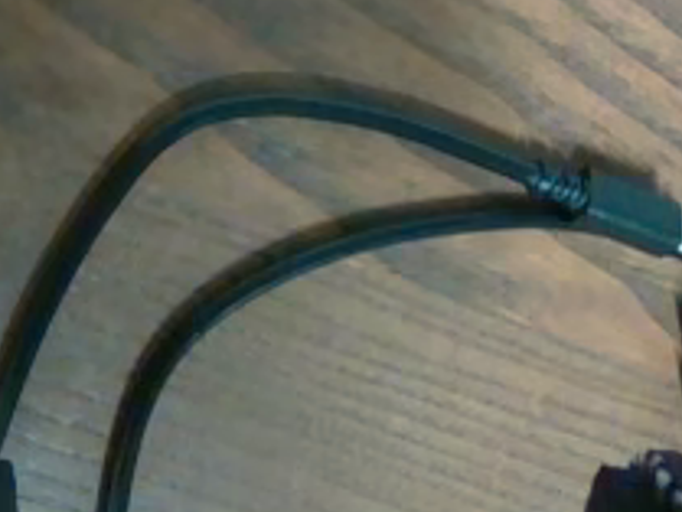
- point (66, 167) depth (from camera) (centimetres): 16.3
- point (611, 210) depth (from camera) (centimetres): 19.8
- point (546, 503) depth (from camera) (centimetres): 20.9
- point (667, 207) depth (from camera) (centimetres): 20.5
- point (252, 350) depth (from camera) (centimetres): 18.0
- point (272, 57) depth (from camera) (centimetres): 17.5
